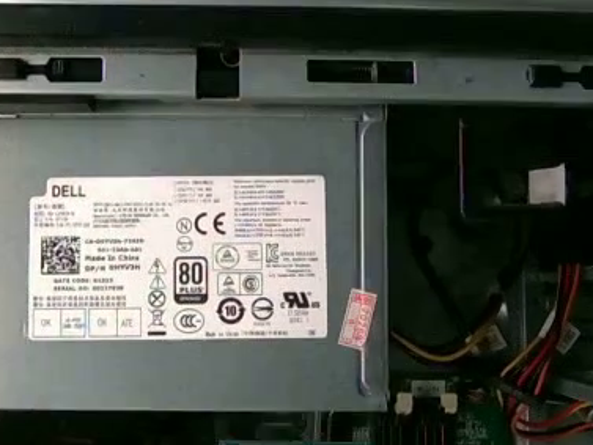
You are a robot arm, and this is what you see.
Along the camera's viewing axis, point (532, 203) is 6.8 inches out.
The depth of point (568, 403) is 11.6 inches.
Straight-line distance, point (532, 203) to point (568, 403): 6.4 inches.
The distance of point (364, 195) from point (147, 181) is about 2.3 inches.
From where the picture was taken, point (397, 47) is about 6.3 inches away.
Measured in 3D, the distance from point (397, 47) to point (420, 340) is 7.5 inches.
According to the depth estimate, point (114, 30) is 6.0 inches from the camera.
